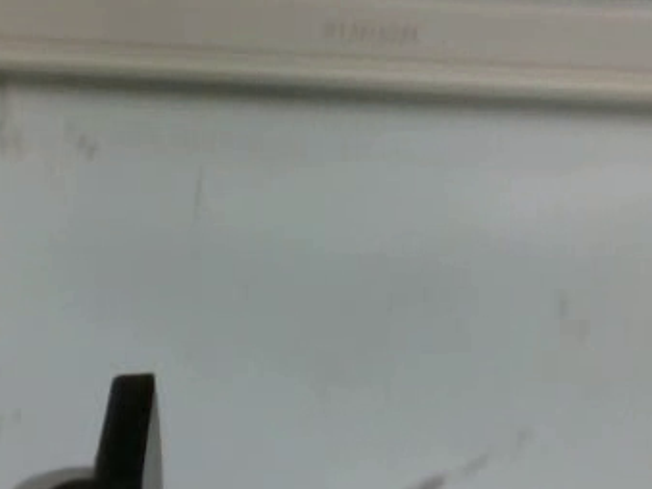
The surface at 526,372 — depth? Roughly 46.6 centimeters
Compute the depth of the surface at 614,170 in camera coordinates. Roughly 54.9 centimeters
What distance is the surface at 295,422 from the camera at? Roughly 44.0 centimeters
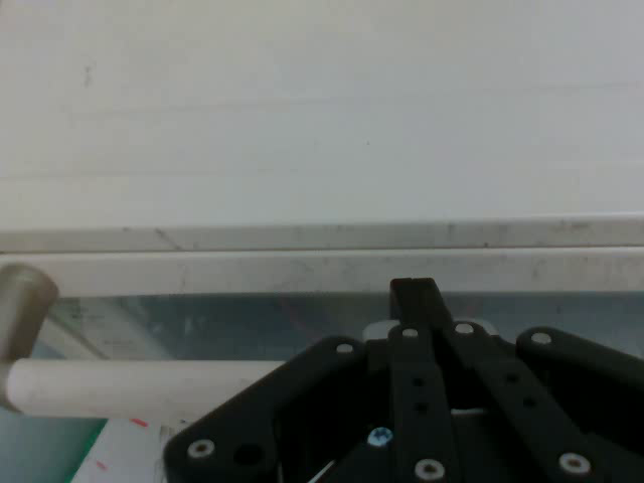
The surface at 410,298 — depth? Roughly 17.5 centimeters
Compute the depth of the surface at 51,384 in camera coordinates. Roughly 21.4 centimeters
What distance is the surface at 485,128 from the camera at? Roughly 23.3 centimeters
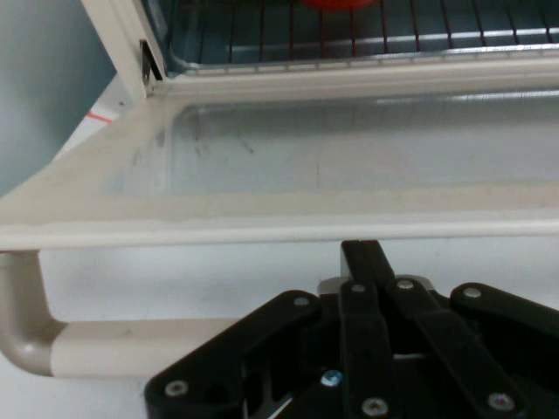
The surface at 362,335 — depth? Roughly 11.6 centimeters
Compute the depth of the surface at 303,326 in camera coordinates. Roughly 13.3 centimeters
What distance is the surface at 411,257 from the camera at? Roughly 32.5 centimeters
